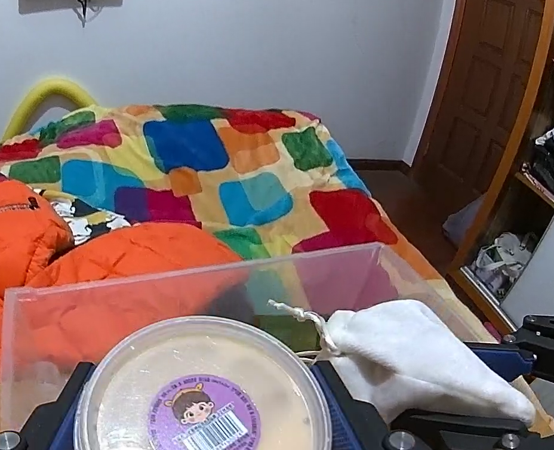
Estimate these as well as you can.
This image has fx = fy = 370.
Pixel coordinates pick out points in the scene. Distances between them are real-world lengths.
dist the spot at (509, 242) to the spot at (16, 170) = 179.8 cm.
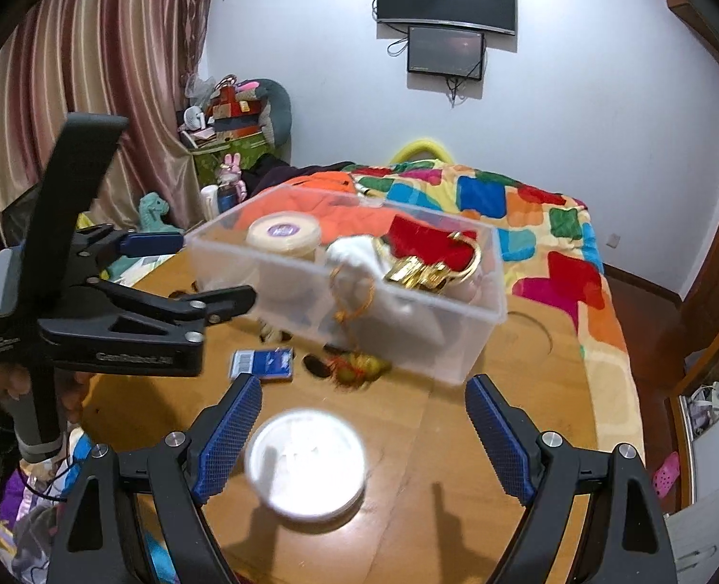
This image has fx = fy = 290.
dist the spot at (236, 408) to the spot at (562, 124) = 180.8 cm.
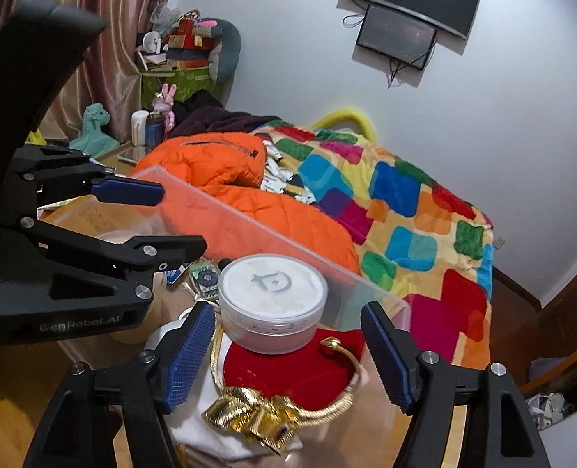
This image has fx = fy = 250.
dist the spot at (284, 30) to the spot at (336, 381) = 176.4 cm.
